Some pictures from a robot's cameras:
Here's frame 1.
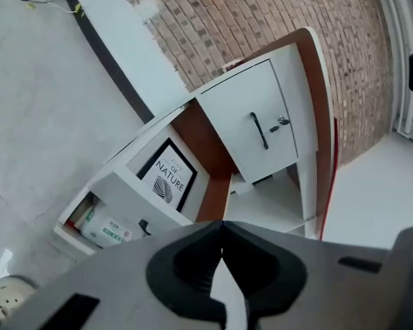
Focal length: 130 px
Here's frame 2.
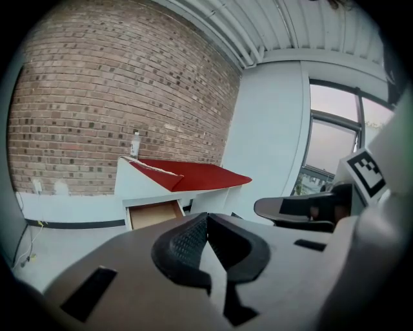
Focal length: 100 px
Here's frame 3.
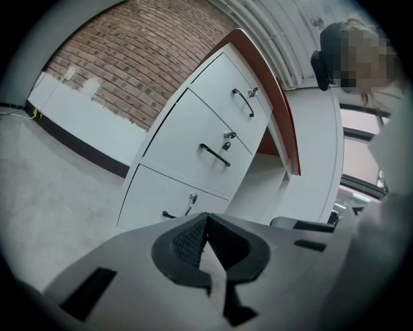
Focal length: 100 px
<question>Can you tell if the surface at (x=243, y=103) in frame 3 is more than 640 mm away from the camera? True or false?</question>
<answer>false</answer>
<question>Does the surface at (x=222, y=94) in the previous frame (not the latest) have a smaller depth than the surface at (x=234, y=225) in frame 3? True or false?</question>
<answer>false</answer>
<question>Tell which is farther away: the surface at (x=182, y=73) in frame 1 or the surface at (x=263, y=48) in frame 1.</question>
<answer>surface at (x=182, y=73) in frame 1</answer>
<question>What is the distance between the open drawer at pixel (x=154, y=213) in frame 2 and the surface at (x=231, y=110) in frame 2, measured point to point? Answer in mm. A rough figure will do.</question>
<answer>1705</answer>
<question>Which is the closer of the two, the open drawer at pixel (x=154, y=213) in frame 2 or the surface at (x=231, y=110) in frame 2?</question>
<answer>open drawer at pixel (x=154, y=213) in frame 2</answer>
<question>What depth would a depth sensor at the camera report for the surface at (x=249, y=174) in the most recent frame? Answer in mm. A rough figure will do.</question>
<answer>854</answer>
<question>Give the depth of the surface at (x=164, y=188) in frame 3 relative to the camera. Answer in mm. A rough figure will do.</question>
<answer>204</answer>
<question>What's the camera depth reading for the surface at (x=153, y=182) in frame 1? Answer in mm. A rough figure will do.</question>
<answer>301</answer>
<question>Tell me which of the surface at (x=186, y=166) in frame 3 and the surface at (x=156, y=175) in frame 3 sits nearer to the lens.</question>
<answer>surface at (x=156, y=175) in frame 3</answer>
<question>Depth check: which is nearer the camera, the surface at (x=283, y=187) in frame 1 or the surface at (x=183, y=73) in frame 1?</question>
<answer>surface at (x=183, y=73) in frame 1</answer>
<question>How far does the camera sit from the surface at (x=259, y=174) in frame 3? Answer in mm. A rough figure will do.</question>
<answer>774</answer>
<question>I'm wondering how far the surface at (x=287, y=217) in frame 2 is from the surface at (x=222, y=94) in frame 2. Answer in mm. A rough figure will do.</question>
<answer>1613</answer>
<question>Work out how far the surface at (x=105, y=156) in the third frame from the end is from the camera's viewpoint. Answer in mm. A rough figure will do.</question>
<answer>481</answer>
